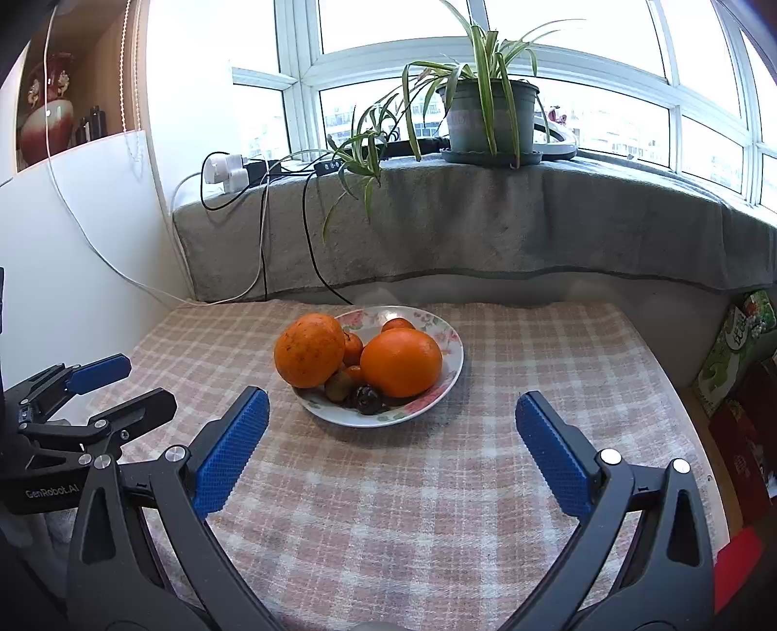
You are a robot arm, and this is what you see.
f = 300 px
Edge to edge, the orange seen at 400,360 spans 7 centimetres.
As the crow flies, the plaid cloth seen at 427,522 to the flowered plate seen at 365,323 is 24 centimetres.
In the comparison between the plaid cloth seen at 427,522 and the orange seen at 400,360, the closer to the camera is the plaid cloth.
